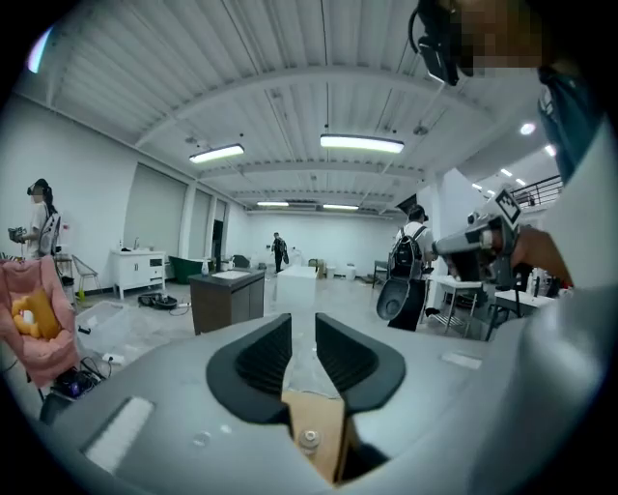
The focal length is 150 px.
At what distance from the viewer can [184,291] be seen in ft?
8.122

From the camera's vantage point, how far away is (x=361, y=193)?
4.389 m

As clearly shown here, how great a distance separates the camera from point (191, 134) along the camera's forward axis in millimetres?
1776

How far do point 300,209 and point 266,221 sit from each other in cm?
153.9

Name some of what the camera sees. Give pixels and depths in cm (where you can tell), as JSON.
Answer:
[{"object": "dark counter", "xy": [227, 300], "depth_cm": 110.3}, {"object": "container", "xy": [310, 439]}]

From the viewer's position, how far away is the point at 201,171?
3.189 metres

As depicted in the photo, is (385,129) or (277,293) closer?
(385,129)

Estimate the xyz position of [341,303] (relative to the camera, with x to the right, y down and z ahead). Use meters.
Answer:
(0.789, 1.186, 3.020)

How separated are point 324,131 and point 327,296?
3.377 m

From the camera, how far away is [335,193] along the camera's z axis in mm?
4537

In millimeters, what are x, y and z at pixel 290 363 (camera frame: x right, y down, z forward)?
(-142, 1123, 1205)

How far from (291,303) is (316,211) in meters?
3.552

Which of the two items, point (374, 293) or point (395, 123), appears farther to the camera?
point (374, 293)

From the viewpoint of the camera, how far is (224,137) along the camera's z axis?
2047 millimetres

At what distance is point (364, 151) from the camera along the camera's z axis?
2322 millimetres

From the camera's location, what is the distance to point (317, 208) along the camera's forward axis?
17.369 feet

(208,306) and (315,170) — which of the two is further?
(315,170)

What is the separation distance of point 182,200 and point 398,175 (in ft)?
17.390
